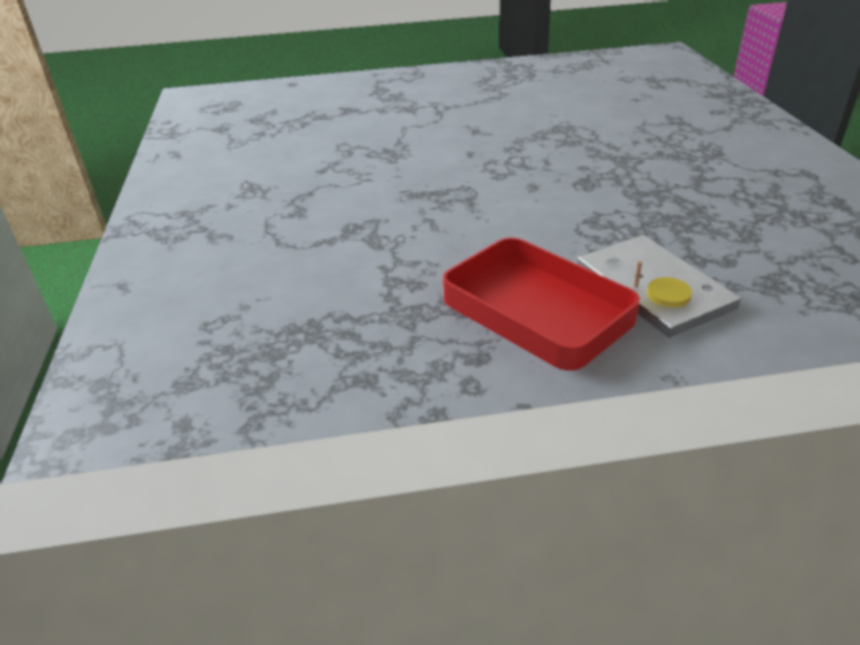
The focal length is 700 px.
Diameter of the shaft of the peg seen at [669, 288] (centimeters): 5
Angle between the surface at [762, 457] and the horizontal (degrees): 90
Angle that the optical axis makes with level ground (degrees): 38
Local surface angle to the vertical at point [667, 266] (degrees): 90
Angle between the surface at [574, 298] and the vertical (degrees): 90
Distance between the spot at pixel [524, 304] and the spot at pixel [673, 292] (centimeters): 16
